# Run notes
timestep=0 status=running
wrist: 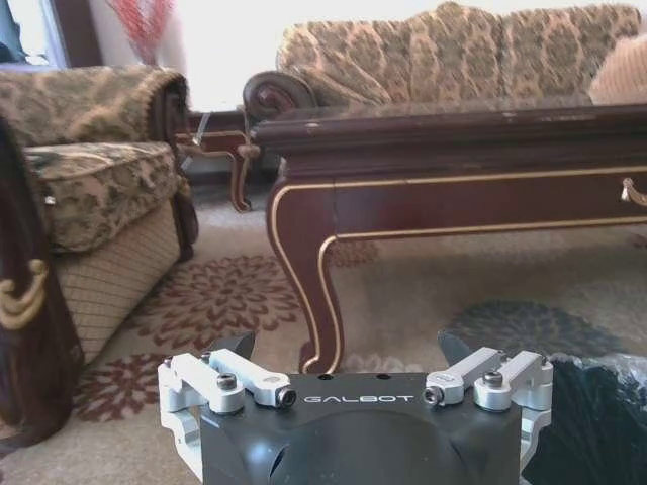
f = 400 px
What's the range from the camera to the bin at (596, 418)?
About 1.3 ft.
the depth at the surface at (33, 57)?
It's roughly 7.0 ft from the lens.
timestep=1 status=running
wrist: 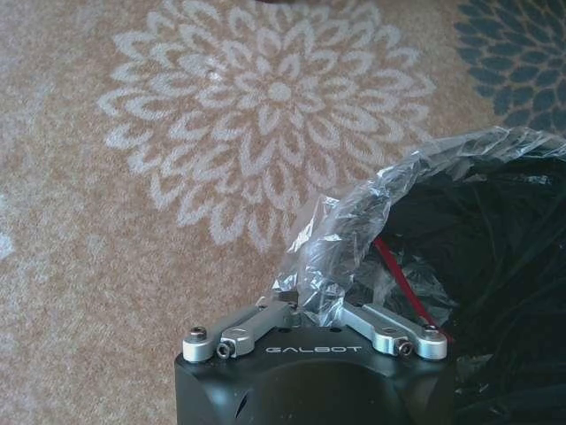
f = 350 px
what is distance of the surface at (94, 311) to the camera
It's 1.2 ft away.
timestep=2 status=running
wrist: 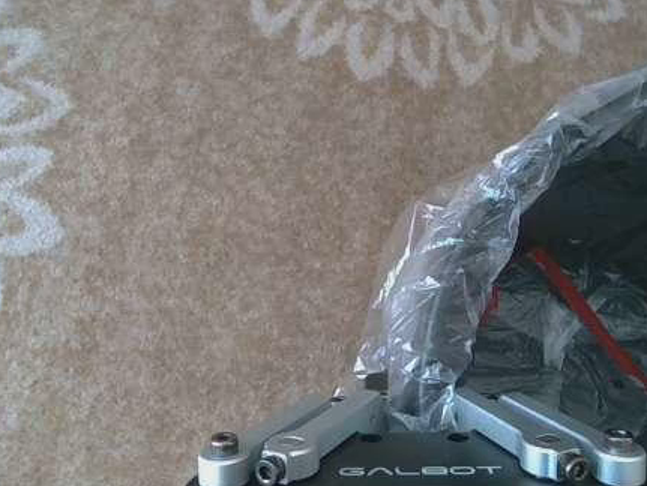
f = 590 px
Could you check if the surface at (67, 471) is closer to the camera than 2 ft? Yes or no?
Yes
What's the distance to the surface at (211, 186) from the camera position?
About 1.4 ft.
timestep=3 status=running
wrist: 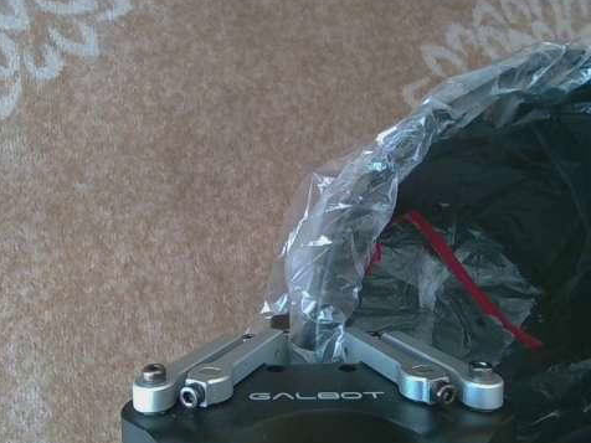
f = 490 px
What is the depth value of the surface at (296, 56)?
That's 1.6 ft.
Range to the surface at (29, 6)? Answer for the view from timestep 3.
Its depth is about 1.5 ft.
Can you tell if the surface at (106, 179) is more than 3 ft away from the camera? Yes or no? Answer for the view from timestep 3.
No
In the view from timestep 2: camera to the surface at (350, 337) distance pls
1.4 ft.
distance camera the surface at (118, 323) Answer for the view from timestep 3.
Estimated at 1.3 ft.
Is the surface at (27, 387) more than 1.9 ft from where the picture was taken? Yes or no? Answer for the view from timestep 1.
No
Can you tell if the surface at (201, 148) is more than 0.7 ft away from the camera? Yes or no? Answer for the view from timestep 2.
Yes
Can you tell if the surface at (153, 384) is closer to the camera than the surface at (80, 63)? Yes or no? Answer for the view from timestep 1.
Yes
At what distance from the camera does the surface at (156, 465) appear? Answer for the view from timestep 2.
1.3 ft.
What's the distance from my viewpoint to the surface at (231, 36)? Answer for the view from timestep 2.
Depth: 1.5 ft.
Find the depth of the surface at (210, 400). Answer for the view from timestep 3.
Close to 0.4 ft.
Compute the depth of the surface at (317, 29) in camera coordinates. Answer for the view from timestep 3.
It's roughly 1.7 ft from the lens.
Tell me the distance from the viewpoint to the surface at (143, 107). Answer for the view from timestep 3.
About 1.5 ft from the camera.
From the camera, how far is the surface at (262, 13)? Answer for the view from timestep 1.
Looks like 1.6 ft.
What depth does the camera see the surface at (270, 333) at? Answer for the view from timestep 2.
It's 1.4 ft away.
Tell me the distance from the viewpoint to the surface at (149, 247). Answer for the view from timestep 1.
Around 1.3 ft.
